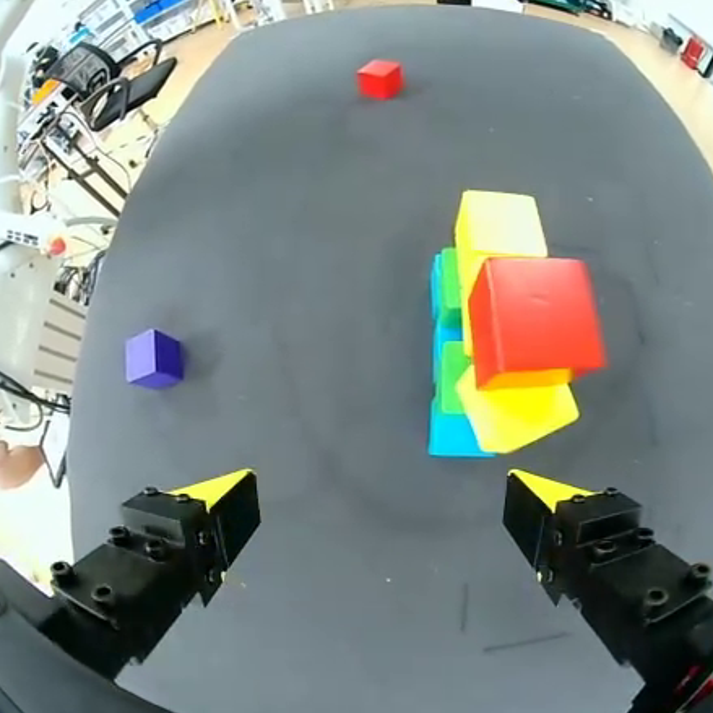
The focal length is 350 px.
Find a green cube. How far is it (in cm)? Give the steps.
Location: (453, 359)
Opposite edges: (449, 413), (458, 341)
Span in pixels = sqrt((458 - 449)^2 + (413 - 341)^2) = 73 px
Actual span ≈ 2.9 cm
Depth = focal length * actual span / span in pixels = 350 * 2.9 / 73 = 13.9 cm
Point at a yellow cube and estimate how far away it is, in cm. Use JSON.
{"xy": [510, 419], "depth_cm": 10.3}
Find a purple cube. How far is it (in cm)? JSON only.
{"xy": [153, 351], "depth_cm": 17.8}
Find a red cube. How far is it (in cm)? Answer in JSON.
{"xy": [380, 75], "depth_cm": 23.6}
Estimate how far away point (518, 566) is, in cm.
16.3
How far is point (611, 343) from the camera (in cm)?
19.1
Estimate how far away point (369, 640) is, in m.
0.16
